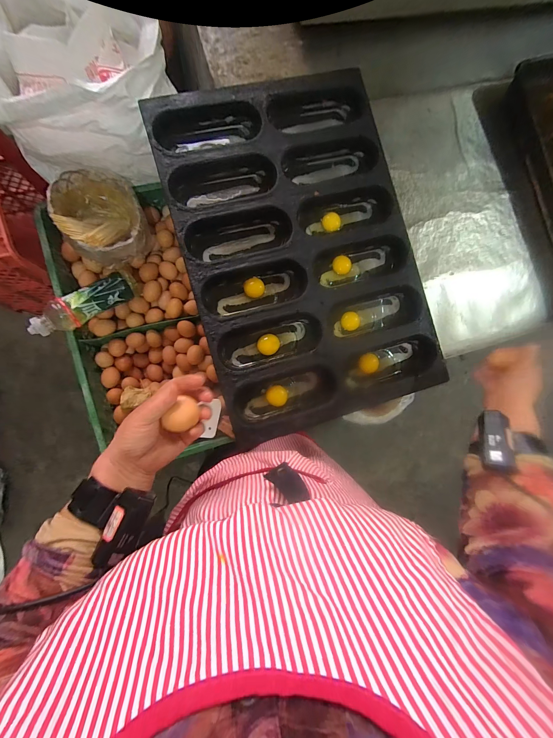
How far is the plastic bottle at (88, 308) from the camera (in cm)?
63.1
